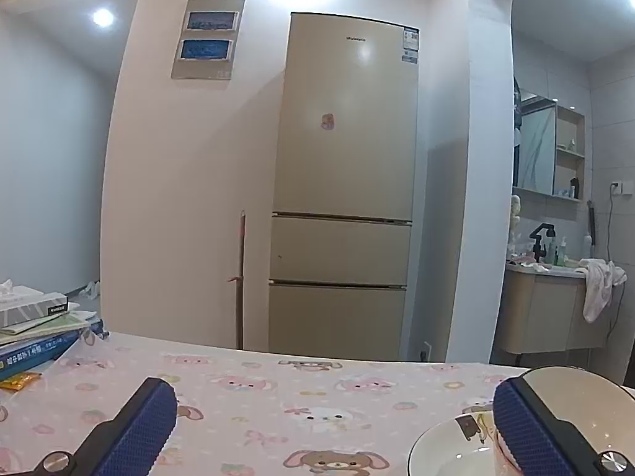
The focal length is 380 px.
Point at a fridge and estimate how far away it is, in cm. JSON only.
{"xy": [341, 224], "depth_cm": 137.3}
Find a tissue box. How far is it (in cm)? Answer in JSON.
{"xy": [10, 308], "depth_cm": 40.7}
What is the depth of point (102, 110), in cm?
326.1
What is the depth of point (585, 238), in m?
2.040
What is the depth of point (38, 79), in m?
2.093
